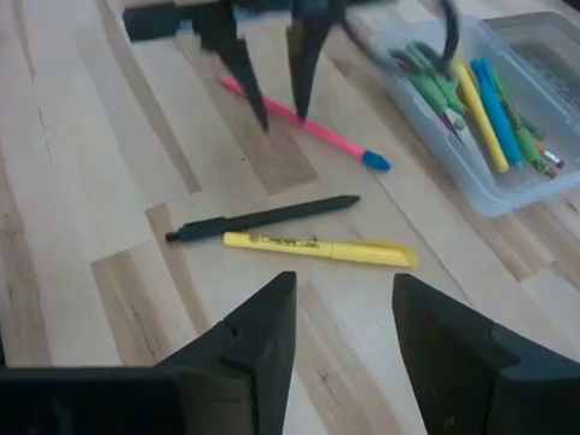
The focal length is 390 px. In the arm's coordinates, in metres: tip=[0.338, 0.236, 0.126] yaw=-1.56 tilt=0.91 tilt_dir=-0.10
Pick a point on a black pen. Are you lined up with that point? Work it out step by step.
Black pen: at (199, 230)
Where the gripper would land if it went straight down: (293, 376)
Gap right in the image: about -0.067 m
Gap up in the image: about 0.093 m
Image right, in the arm's axes = (cos(yaw), sin(yaw)) = (cos(-1.56), sin(-1.56)) = (0.011, -1.000)
Image up, in the arm's axes = (-sin(yaw), cos(yaw)) = (1.000, 0.011)
Move = gap right * image right + gap up * image up = -0.067 * (0.011, -1.000) + 0.093 * (1.000, 0.011) = (0.092, 0.068) m
Goal = tip + move = (0.338, 0.236) + (0.092, 0.068) = (0.430, 0.304) m
Distance to move = sqrt(0.092^2 + 0.068^2) = 0.114 m
Lined up (within 0.02 m)? 0.114 >= 0.02, so no
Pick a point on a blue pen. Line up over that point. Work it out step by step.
Blue pen: at (494, 109)
Where the gripper would land if it went straight down: (293, 376)
Gap right in the image: about 0.179 m
Gap up in the image: about 0.235 m
Image right, in the arm's axes = (cos(yaw), sin(yaw)) = (cos(-1.56), sin(-1.56)) = (0.011, -1.000)
Image up, in the arm's axes = (-sin(yaw), cos(yaw)) = (1.000, 0.011)
Move = gap right * image right + gap up * image up = 0.179 * (0.011, -1.000) + 0.235 * (1.000, 0.011) = (0.237, -0.176) m
Goal = tip + move = (0.338, 0.236) + (0.237, -0.176) = (0.575, 0.060) m
Distance to move = sqrt(0.237^2 + (-0.176)^2) = 0.295 m
Lined up before the move (within 0.02 m)? 0.295 >= 0.02, so no
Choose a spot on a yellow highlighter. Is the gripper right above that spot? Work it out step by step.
Yellow highlighter: at (371, 253)
Where the gripper would land if it went straight down: (293, 376)
Gap right in the image: about 0.053 m
Gap up in the image: about 0.083 m
Image right, in the arm's axes = (cos(yaw), sin(yaw)) = (cos(-1.56), sin(-1.56)) = (0.011, -1.000)
Image up, in the arm's axes = (-sin(yaw), cos(yaw)) = (1.000, 0.011)
Move = gap right * image right + gap up * image up = 0.053 * (0.011, -1.000) + 0.083 * (1.000, 0.011) = (0.084, -0.052) m
Goal = tip + move = (0.338, 0.236) + (0.084, -0.052) = (0.422, 0.184) m
Distance to move = sqrt(0.084^2 + (-0.052)^2) = 0.099 m
Lined up (within 0.02 m)? 0.099 >= 0.02, so no
